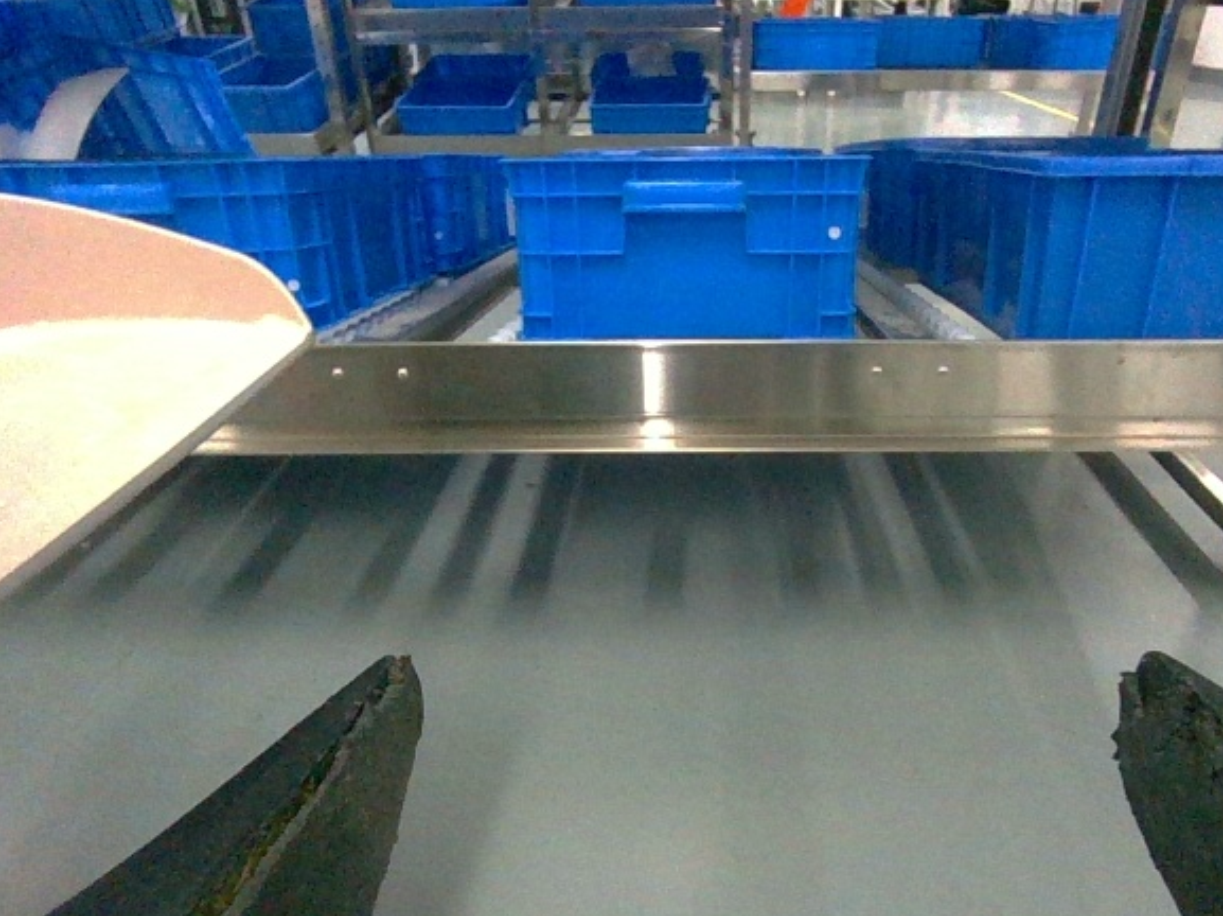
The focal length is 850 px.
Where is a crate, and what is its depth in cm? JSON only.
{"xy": [687, 242], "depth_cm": 73.3}
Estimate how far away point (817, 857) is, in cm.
71.4
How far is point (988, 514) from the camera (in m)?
1.142
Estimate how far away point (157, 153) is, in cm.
128.0
